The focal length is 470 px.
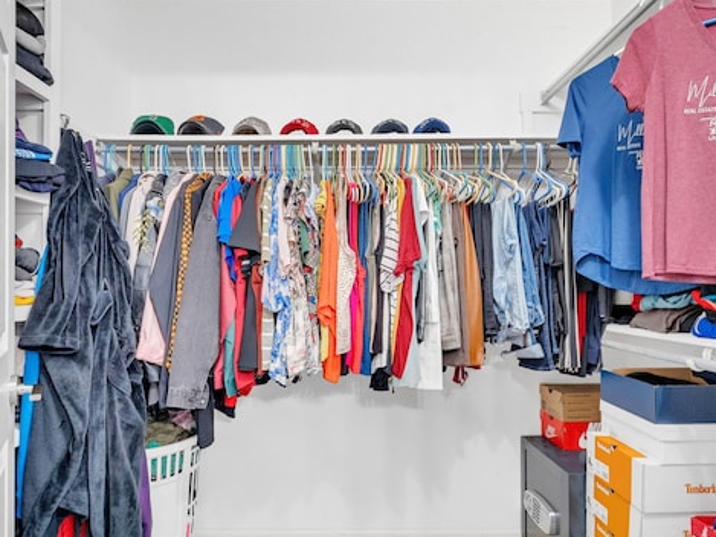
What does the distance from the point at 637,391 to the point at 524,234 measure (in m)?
0.61

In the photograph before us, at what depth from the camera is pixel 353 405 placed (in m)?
2.14

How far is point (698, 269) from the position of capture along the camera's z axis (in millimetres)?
1015

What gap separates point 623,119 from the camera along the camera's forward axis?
1.31 meters

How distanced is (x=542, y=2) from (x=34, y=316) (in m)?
2.37

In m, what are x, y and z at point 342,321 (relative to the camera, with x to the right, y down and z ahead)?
(-0.05, 0.18, 1.57)

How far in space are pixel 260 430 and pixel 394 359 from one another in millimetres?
930

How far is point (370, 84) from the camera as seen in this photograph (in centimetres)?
218

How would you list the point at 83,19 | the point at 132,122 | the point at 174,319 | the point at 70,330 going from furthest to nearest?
the point at 132,122
the point at 83,19
the point at 174,319
the point at 70,330

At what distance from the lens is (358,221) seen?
5.45 feet

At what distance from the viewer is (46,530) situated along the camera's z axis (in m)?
1.24

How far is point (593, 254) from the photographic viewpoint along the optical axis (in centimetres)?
130

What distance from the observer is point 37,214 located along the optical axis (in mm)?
1370

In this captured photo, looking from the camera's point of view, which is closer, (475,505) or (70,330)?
(70,330)

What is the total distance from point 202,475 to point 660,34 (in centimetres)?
232

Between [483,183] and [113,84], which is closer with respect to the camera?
[483,183]

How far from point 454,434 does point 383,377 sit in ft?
2.33

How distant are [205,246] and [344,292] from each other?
0.49m

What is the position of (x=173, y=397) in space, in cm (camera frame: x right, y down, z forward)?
(-59, 42, 151)

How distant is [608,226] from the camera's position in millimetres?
1300

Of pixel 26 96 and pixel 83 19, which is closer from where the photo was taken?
pixel 26 96

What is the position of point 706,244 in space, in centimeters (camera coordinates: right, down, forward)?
(76, -5, 101)

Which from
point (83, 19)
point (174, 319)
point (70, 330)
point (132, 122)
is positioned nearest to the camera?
point (70, 330)
